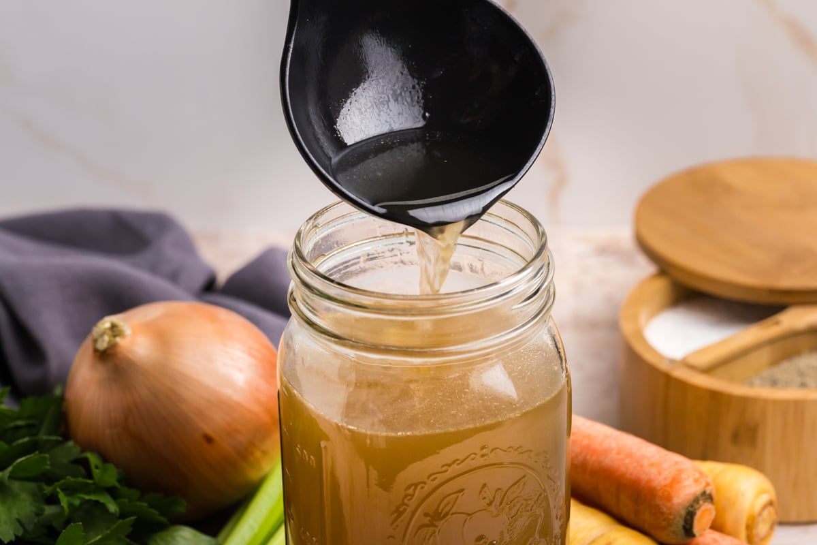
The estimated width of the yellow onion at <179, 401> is 0.076 m.
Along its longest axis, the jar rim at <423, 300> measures 0.068 m.
